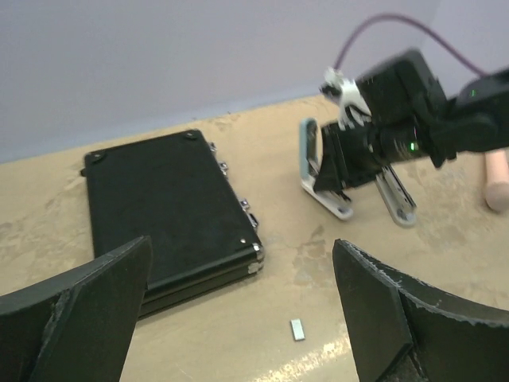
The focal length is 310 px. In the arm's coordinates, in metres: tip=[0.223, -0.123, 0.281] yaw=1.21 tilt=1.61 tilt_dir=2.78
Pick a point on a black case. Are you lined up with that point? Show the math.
Black case: at (163, 189)
Going straight down, the gripper lands: below the picture
Gap right in the picture ≈ -0.134 m
Gap up in the picture ≈ 0.244 m
Picture right, in the arm's axes = (cos(yaw), sin(yaw)) = (cos(1.21), sin(1.21)) = (0.353, 0.936)
Picture up, in the arm's axes = (-sin(yaw), cos(yaw)) = (-0.936, 0.353)
Move = gap right × picture right + gap up × picture up = -0.134 × (0.353, 0.936) + 0.244 × (-0.936, 0.353) = (-0.276, -0.039) m
New position = tip + move = (0.223, -0.123) + (-0.276, -0.039) = (-0.053, -0.162) m
Distance to move = √((-0.276)² + (-0.039)²) = 0.279 m
Lined up (within 0.02 m)? 0.279 ≥ 0.02, so no
